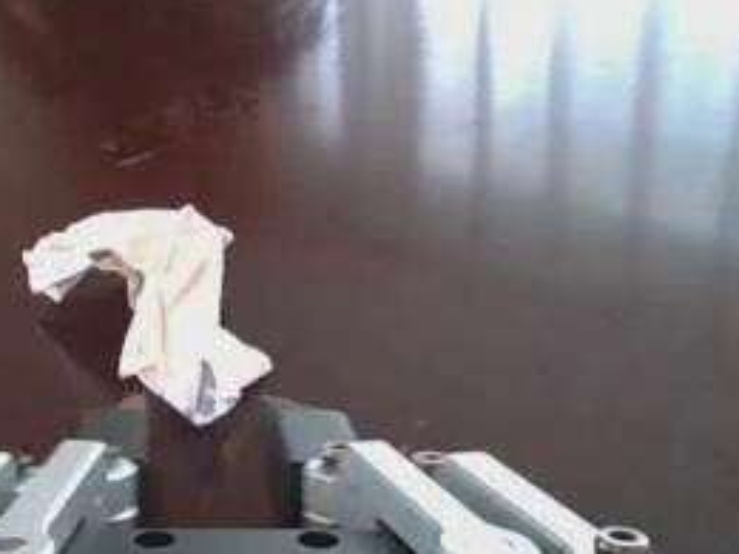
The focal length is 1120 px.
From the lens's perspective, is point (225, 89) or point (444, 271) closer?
point (444, 271)

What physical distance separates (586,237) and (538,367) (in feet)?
0.183

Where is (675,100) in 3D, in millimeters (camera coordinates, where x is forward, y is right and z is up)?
(352, 90, 54)

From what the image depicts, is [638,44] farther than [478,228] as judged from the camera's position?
Yes

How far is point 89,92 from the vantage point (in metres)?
0.375

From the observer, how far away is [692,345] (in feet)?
0.836

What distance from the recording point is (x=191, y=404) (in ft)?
0.758

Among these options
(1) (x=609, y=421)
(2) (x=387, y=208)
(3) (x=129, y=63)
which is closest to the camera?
(1) (x=609, y=421)

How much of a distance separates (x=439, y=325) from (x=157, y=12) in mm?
234

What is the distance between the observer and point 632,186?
0.311 m

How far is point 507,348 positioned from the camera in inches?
9.98

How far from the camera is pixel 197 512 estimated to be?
21.0cm

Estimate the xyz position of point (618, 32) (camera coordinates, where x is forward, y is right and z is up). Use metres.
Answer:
(0.397, 0.084, 0.084)

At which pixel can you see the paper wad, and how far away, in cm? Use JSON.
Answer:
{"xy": [149, 294], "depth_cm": 25.9}

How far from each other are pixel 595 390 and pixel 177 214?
11.0 centimetres

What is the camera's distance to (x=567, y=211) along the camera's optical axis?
30.1 centimetres

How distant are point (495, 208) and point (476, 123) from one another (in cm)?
5.1

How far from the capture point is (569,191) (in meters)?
0.309
